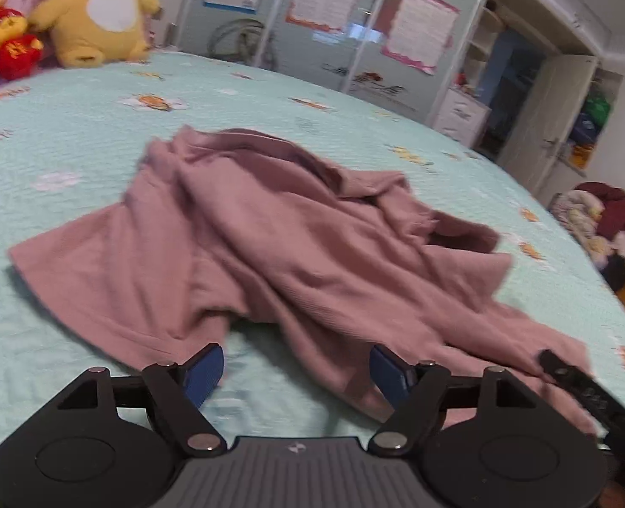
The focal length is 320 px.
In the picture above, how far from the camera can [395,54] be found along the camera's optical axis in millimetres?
1930

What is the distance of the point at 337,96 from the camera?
1185 millimetres

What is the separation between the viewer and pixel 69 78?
53.6cm

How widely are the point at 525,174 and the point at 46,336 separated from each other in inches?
124.79

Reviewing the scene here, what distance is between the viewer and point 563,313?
38.6 centimetres

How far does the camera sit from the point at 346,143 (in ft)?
2.002

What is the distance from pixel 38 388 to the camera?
0.103 meters

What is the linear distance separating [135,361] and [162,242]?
3.32 inches

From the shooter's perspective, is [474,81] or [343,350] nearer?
[343,350]

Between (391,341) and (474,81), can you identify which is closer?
(391,341)

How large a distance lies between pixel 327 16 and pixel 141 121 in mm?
2096

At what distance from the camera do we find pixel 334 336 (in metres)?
0.159

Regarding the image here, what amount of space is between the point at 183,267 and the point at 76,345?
81 mm

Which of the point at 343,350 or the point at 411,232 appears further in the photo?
the point at 411,232

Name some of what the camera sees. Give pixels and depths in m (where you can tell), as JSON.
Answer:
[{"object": "crumpled pink T-shirt", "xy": [302, 239]}, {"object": "mint bedspread", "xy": [68, 154], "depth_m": 0.273}]

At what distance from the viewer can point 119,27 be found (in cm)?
72.3

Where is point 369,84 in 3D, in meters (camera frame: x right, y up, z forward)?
(0.429, 1.262, 2.090)

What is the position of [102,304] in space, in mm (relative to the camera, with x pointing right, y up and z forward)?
(-121, -27, 152)
